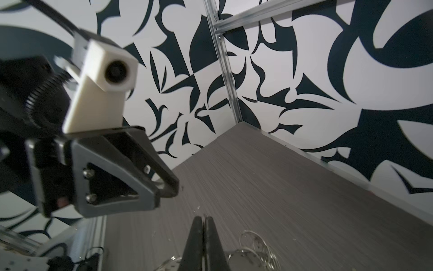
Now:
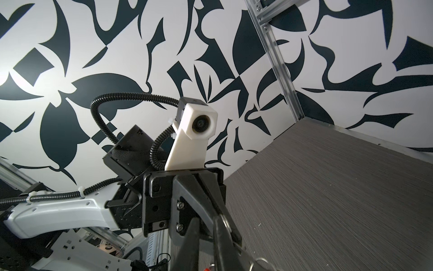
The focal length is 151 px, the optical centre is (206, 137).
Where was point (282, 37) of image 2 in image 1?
[231, 50]
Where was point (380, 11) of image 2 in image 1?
[291, 51]
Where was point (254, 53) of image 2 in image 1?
[208, 57]
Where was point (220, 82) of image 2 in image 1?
[175, 75]
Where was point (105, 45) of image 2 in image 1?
out of view
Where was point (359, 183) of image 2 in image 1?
[271, 171]
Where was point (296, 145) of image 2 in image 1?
[234, 142]
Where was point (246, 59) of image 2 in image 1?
[201, 60]
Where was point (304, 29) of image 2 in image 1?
[247, 49]
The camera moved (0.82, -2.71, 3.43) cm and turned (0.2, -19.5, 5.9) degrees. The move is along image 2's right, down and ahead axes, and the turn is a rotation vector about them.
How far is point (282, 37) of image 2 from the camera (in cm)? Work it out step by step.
Same point in image 1: (231, 50)
Lens distortion: small, but non-square pixels can throw off triangulation
Depth ≈ 51.9 cm
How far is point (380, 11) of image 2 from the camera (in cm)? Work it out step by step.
Same point in image 1: (291, 51)
Lens distortion: small, but non-square pixels can throw off triangulation
Depth ≈ 28.1 cm
